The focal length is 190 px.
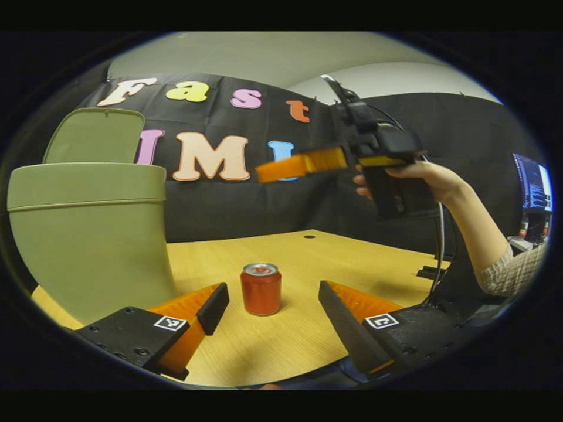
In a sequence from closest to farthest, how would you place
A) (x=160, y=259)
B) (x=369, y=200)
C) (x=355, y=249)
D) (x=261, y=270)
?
(x=160, y=259) < (x=261, y=270) < (x=355, y=249) < (x=369, y=200)

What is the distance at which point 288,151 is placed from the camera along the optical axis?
3.318ft

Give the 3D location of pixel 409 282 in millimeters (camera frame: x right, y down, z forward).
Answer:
(321, 198, 345)

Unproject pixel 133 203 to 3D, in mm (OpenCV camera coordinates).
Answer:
(-137, -8, 130)

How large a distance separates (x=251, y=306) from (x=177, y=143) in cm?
81.9

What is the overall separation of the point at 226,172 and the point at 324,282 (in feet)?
2.63

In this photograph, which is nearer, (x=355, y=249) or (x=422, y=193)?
(x=422, y=193)

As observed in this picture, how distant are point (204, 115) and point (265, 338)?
1033 mm

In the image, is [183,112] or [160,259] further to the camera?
[183,112]

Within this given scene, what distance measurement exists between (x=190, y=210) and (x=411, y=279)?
868 millimetres

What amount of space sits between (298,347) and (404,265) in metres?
0.45

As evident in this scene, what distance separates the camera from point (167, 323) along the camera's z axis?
2.45 inches

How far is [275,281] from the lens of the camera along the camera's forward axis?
0.815 feet

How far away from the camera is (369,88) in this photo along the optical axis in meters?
1.35

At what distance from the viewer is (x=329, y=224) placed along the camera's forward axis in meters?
1.11

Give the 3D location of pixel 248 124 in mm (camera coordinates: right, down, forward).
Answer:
(-174, -544, 905)

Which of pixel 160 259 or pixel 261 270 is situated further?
pixel 261 270

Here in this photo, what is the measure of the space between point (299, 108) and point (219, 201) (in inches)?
35.58

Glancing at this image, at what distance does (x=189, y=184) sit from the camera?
2.436ft

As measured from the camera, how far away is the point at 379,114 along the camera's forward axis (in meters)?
0.79

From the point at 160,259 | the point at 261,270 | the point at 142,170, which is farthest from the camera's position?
the point at 261,270

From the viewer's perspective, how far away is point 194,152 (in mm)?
751

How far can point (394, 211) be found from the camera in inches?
7.67
